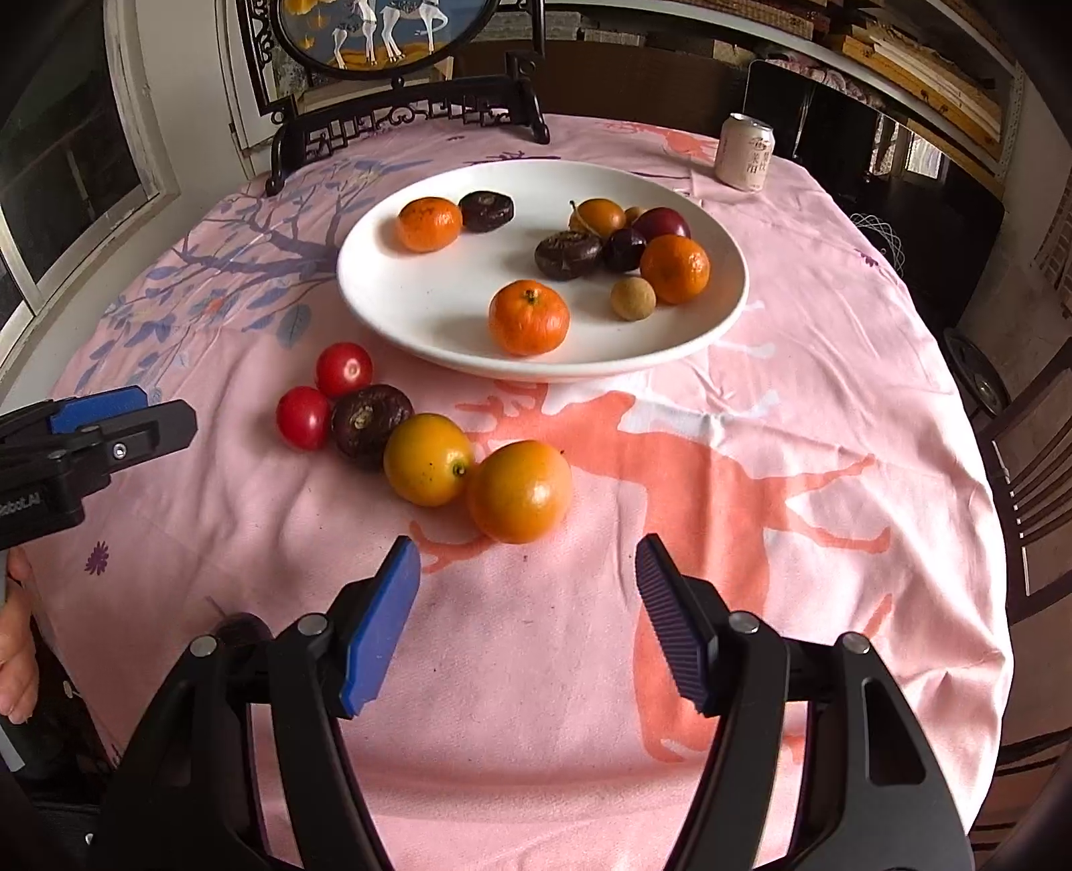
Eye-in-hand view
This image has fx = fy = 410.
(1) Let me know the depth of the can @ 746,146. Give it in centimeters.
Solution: 32.4 cm
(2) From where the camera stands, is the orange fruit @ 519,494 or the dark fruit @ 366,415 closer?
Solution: the orange fruit
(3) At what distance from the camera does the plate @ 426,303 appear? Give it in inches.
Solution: 9.0 in
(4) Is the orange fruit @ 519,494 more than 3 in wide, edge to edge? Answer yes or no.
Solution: no
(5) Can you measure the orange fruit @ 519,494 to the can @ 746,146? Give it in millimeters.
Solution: 458 mm
